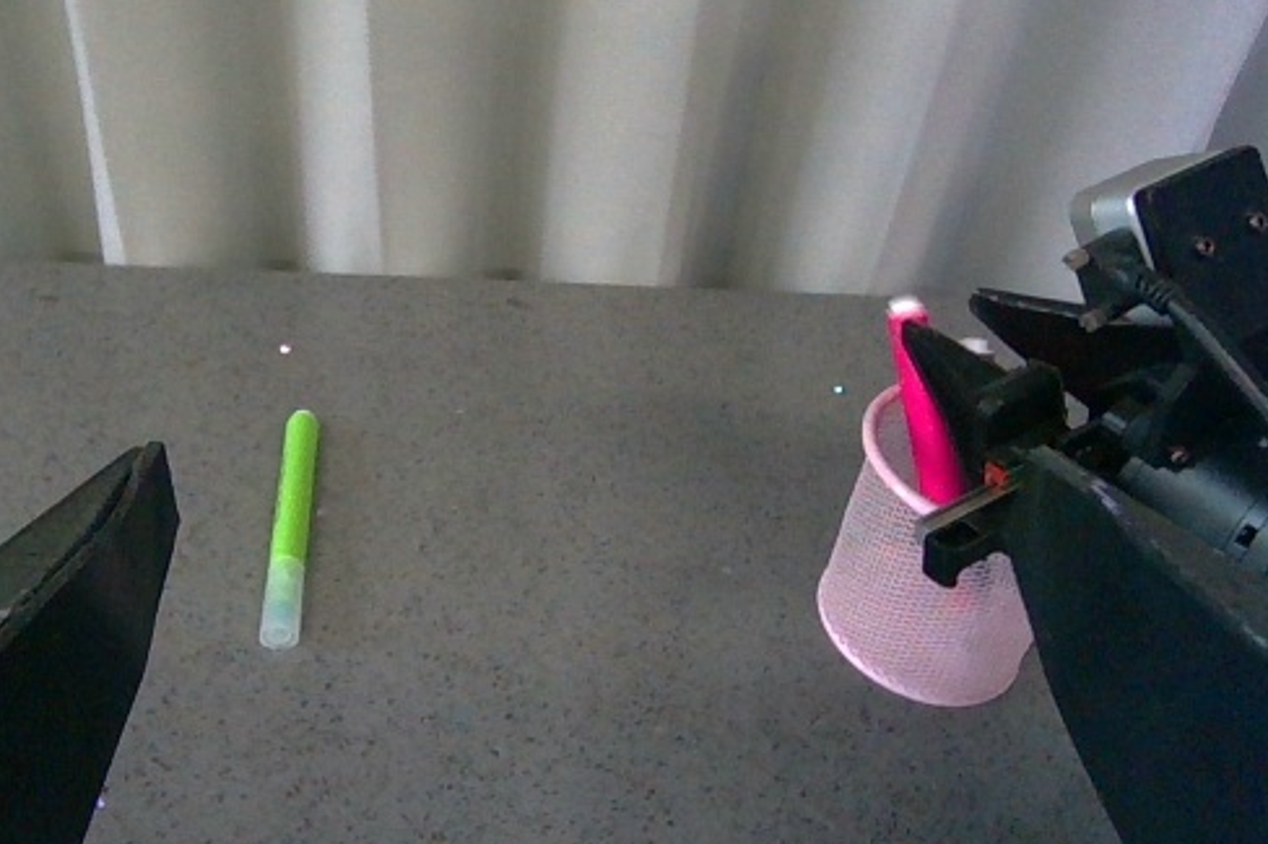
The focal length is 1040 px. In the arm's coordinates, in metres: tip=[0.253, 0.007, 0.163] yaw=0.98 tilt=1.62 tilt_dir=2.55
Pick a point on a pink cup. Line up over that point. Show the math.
Pink cup: pixel (921, 603)
Spot straight below the gripper: below the picture
Offset right in the picture ≈ 0.158 m
Offset up in the picture ≈ 0.200 m
Picture right, in the arm's axes = (cos(yaw), sin(yaw)) = (cos(0.98), sin(0.98)) = (0.557, 0.830)
Picture up, in the arm's axes = (-sin(yaw), cos(yaw)) = (-0.830, 0.557)
Move = offset right * picture right + offset up * picture up = 0.158 * (0.557, 0.830) + 0.200 * (-0.830, 0.557) = (-0.078, 0.243) m
Goal = tip + move = (0.253, 0.007) + (-0.078, 0.243) = (0.175, 0.250) m
Distance to move = sqrt((-0.078)^2 + 0.243^2) = 0.255 m
Lined up to begin with (within 0.02 m)? 0.255 >= 0.02, so no
